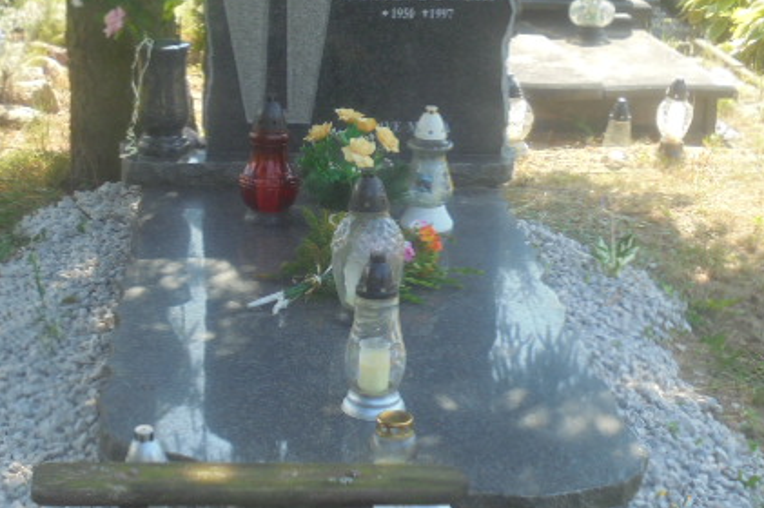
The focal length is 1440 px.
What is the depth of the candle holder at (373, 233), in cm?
300.0
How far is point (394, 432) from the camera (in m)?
2.50
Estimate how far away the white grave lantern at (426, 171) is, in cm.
357.0
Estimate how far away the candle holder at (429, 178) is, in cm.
357.0
